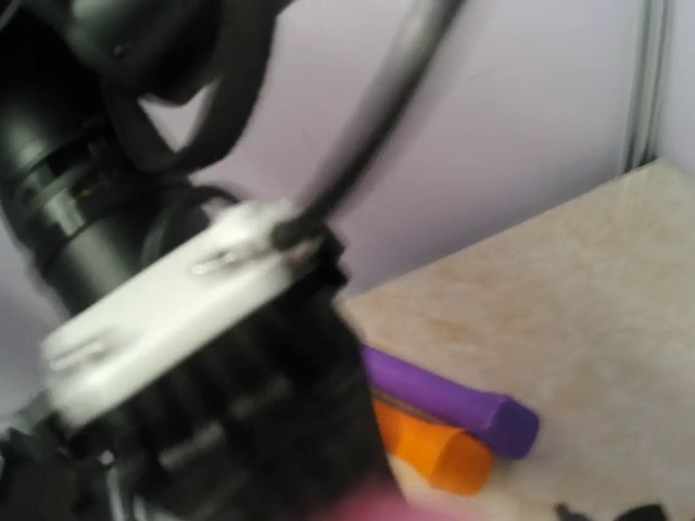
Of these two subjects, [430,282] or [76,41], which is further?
[430,282]

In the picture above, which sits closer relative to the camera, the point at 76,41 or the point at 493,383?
the point at 76,41

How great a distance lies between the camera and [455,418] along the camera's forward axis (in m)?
0.420

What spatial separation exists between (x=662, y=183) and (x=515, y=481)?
447 millimetres

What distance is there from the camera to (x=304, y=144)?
519 millimetres

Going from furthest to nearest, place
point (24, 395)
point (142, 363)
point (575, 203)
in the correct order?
point (575, 203), point (24, 395), point (142, 363)

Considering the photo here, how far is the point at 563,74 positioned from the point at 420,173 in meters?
0.208

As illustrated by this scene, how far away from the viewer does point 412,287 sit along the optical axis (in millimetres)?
585

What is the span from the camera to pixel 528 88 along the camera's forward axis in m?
0.584

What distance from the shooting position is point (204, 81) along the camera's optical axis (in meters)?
0.154

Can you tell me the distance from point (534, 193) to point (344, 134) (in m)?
0.288

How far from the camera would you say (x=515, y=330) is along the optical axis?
515 millimetres

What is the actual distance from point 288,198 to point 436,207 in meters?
0.179

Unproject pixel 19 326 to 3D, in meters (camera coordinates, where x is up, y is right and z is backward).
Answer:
(-0.066, -0.325, -0.508)

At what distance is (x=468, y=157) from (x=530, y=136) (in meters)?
0.089

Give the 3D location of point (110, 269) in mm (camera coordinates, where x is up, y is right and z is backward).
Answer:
(-2, -62, -142)

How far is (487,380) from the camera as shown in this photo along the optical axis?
1.570ft

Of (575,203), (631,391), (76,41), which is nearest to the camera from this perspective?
(76,41)

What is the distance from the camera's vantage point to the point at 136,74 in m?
0.140

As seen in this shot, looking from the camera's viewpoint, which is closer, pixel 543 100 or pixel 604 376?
pixel 604 376

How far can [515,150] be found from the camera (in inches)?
24.65

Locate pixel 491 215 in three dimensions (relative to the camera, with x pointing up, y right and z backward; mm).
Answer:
(56, 183, -666)

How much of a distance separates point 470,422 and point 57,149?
35.4 centimetres
